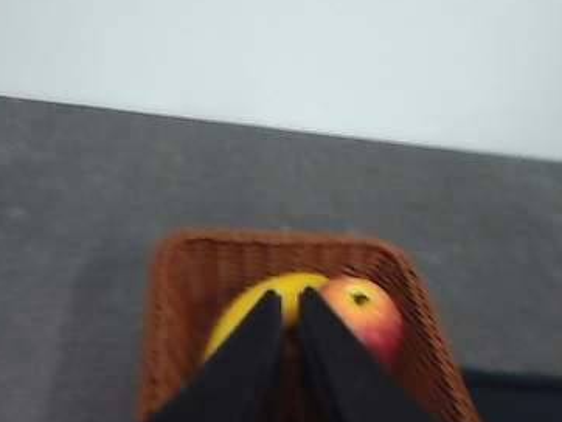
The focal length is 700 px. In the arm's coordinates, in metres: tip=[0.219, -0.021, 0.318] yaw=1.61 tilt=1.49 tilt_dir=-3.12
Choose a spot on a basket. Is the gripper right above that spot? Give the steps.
Basket: pixel (190, 294)
Going straight down, the gripper lands: below the image
Error right in the image ≈ -0.038 m
Error up in the image ≈ 0.321 m
Image right, in the arm's axes = (cos(yaw), sin(yaw)) = (cos(1.61), sin(1.61)) = (-0.039, 0.999)
Image up, in the arm's axes = (-sin(yaw), cos(yaw)) = (-0.999, -0.039)
Move = error right · image right + error up · image up = -0.038 · (-0.039, 0.999) + 0.321 · (-0.999, -0.039) = (-0.319, -0.050) m
New position = tip + move = (0.219, -0.021) + (-0.319, -0.050) = (-0.100, -0.071) m
Distance to move = √((-0.319)² + (-0.050)²) = 0.323 m
Lined up (within 0.02 m)? 0.323 ≥ 0.02, so no
